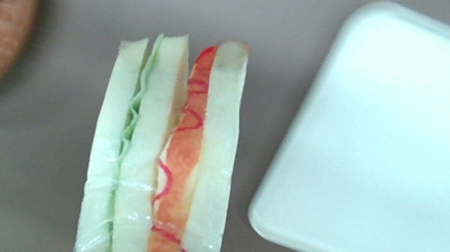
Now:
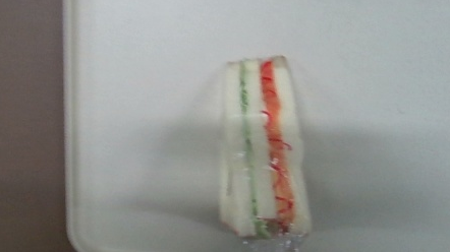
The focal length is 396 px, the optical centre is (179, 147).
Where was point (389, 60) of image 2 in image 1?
out of view
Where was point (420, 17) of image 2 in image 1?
out of view
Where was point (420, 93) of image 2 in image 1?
out of view
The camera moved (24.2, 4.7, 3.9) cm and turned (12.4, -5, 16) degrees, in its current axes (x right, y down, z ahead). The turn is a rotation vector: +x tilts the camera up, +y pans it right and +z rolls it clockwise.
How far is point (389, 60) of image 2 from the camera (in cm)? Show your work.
In image 1: out of view, so can't triangulate
Depth by eye ≈ 31.2 cm
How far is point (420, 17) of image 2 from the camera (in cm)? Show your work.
In image 1: out of view, so can't triangulate
Depth by eye ≈ 30.3 cm
